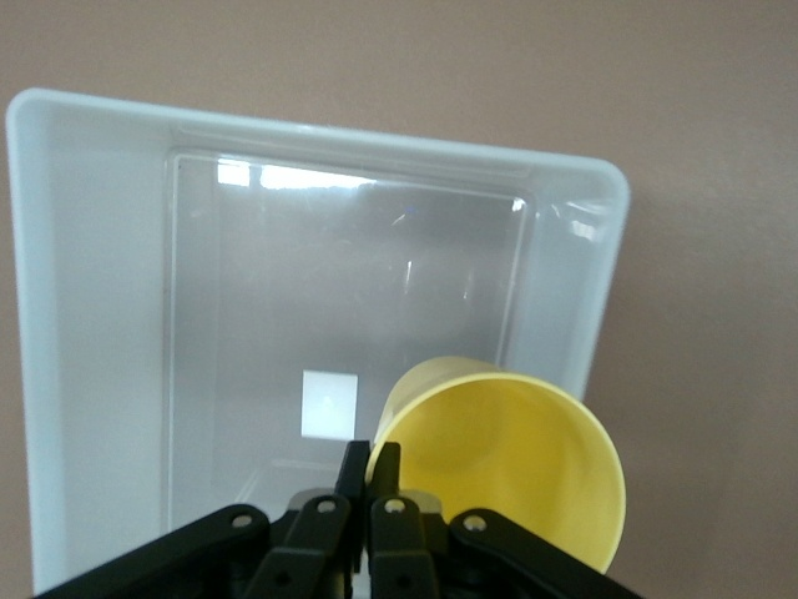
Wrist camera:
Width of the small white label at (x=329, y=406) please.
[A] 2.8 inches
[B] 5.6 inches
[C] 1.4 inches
[C]
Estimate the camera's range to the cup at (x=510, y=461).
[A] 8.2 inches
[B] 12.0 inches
[A]
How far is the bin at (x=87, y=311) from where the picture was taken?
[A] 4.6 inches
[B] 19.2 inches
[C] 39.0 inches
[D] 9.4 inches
[D]
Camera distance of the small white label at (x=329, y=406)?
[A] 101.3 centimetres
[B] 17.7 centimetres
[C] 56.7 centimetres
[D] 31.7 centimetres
[D]
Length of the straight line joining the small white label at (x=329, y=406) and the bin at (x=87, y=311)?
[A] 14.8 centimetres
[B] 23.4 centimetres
[A]
